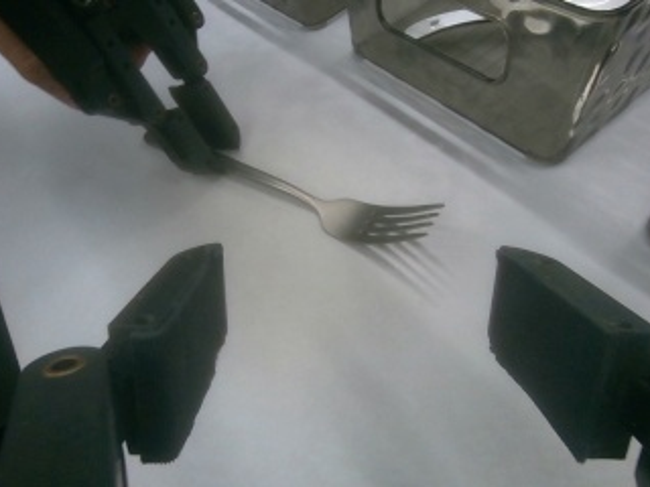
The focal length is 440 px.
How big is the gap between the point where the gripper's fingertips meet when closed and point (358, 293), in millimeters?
79

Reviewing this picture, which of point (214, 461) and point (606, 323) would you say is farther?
point (214, 461)

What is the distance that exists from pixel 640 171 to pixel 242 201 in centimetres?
18.9

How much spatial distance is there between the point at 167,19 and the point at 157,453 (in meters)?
0.192

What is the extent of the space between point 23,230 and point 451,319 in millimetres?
231

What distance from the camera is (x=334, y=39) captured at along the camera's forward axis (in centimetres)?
29.5

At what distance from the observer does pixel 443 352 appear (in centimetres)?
17.1

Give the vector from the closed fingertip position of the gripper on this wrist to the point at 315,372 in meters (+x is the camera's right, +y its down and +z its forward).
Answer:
(-0.011, 0.042, 0.061)

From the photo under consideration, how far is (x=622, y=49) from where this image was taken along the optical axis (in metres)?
0.168

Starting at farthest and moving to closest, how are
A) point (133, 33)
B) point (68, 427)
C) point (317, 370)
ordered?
point (133, 33), point (317, 370), point (68, 427)

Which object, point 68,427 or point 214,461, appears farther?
point 214,461

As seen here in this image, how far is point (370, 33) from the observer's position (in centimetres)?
25.4

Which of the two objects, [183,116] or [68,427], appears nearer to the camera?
[68,427]

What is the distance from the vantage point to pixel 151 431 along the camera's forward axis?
68 mm

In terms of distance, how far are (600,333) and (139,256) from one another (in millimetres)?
203

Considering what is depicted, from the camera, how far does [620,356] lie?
0.067 meters

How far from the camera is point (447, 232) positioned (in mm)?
200

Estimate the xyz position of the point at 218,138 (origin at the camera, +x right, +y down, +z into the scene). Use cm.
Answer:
(-5.8, -5.7, 24.1)

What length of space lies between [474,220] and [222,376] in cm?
12.9

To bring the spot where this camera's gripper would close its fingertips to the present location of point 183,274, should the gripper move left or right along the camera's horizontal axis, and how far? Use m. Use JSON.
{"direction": "left", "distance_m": 0.034}

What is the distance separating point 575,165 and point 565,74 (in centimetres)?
5.4

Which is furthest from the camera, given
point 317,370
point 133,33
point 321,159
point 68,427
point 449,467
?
point 321,159

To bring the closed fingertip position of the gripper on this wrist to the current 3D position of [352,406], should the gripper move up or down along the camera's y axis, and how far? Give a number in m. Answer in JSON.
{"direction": "down", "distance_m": 0.053}

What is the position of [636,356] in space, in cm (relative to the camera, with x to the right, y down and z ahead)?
(4.7, 1.7, 6.7)

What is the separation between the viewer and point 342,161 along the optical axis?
9.18 inches

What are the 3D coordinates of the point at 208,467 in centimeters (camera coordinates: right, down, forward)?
(-4.3, 8.2, 16.0)

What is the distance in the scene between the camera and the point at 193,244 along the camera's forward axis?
0.218m
